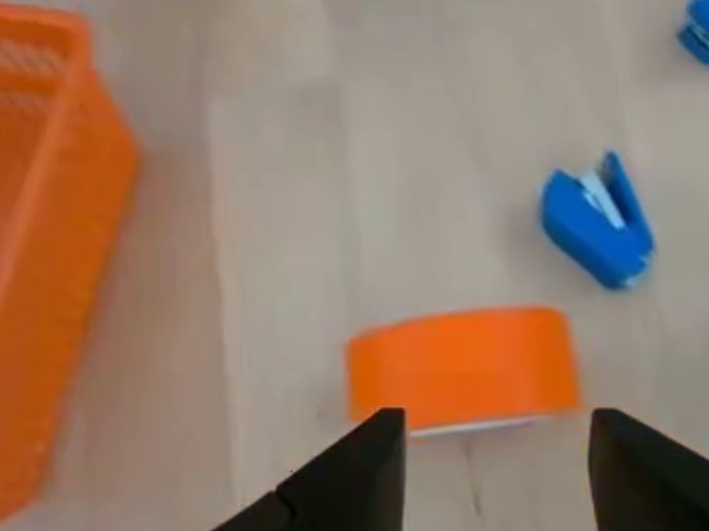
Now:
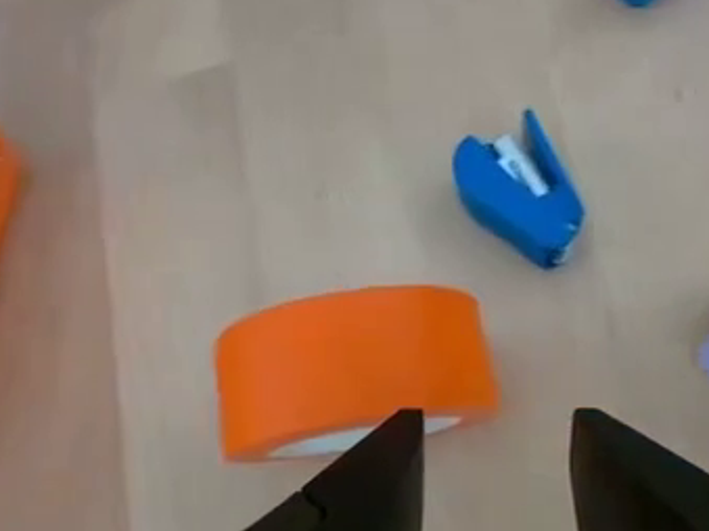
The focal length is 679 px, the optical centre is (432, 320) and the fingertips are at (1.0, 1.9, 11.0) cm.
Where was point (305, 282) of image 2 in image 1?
[397, 285]
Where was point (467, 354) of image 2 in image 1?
[559, 366]
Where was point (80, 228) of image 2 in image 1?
[191, 210]
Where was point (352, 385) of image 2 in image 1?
[470, 390]
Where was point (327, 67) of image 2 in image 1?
[425, 91]
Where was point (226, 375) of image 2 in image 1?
[359, 376]
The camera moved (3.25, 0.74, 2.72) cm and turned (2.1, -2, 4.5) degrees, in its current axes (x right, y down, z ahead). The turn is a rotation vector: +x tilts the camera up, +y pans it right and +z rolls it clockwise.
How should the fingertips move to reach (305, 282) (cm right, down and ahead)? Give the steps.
Same point in image 1: (397, 285)
Lens distortion: small
Without the rotation = (397, 285) rotated by (-2.1, 2, -4.5) degrees = (419, 312)
Parallax in x = 419 - 305 = 114 px
Pixels from centre = 419 - 432 = -13 px
Depth = (focal length * move right - pixels from centre * move ahead) / parallax = (679 * 3.25 - (-13) * 2.72) / 114 = (2206.75 - (-35.36)) / 114 = 2242.11 / 114 = 19.7 cm
Right of the camera = (x - centre x) * depth / focal length = (305 - 432) * 19.7 / 679 = -3.7 cm
Down from the camera = (y - centre y) * depth / focal length = (282 - 320) * 19.7 / 679 = -1.1 cm
Offset = (right, down, depth) - fingertips = (-3.7, -1.1, 19.7) - (1.0, 1.9, 11.0) = (-4.7, -3.0, 8.7) cm
If I closed now, would that point be between the fingertips? no
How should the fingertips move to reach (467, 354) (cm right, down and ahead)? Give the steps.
Same point in image 1: (559, 366)
Lens distortion: small
Without the rotation = (559, 366) rotated by (-2.1, 2, -4.5) degrees = (588, 380)
Parallax in x = 588 - 467 = 121 px
Pixels from centre = 588 - 432 = 156 px
Depth = (focal length * move right - pixels from centre * move ahead) / parallax = (679 * 3.25 - 156 * 2.72) / 121 = (2206.75 - 424.32) / 121 = 1782.43 / 121 = 14.7 cm
Right of the camera = (x - centre x) * depth / focal length = (467 - 432) * 14.7 / 679 = 0.8 cm
Down from the camera = (y - centre y) * depth / focal length = (354 - 320) * 14.7 / 679 = 0.7 cm
Offset = (right, down, depth) - fingertips = (0.8, 0.7, 14.7) - (1.0, 1.9, 11.0) = (-0.2, -1.2, 3.7) cm
If I closed now, would that point be between the fingertips? no
